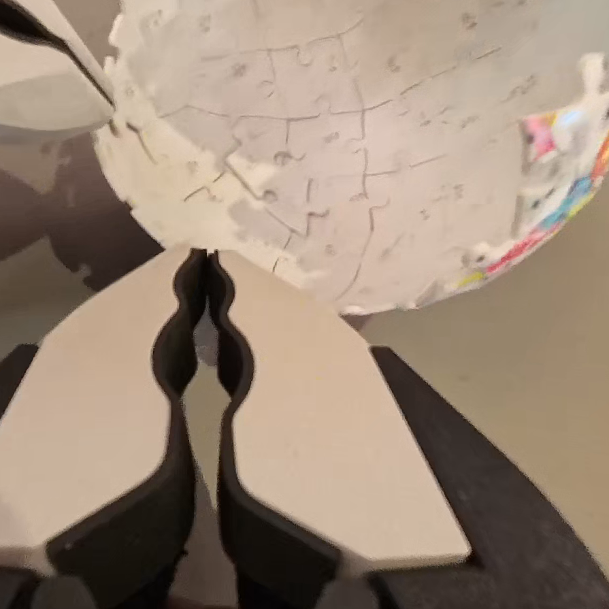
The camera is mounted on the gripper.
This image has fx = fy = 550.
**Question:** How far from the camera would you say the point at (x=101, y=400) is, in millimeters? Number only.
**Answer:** 79

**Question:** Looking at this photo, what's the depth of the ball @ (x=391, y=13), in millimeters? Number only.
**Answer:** 140

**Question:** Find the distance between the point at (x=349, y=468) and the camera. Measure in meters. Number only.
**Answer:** 0.076

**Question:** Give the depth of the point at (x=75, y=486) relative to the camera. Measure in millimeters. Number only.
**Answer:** 66

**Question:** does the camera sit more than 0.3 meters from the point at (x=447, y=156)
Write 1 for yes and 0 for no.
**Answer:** 0

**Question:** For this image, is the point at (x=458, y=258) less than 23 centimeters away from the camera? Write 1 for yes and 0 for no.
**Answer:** 1

